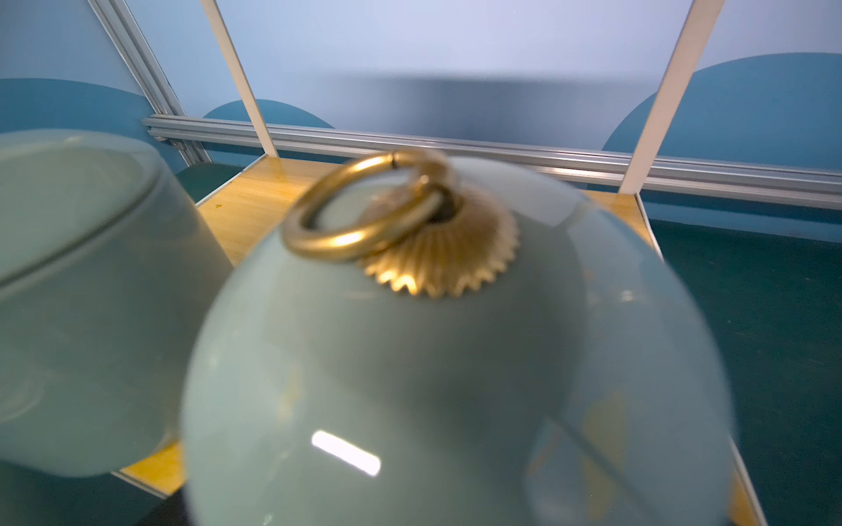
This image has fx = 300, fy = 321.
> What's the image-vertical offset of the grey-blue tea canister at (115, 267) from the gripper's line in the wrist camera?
Up by 5.0 centimetres.
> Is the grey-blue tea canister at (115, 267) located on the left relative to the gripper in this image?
Yes.
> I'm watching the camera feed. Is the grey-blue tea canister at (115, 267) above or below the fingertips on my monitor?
Above.
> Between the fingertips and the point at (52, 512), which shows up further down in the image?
The point at (52, 512).
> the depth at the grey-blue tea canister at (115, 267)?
7.6 centimetres.
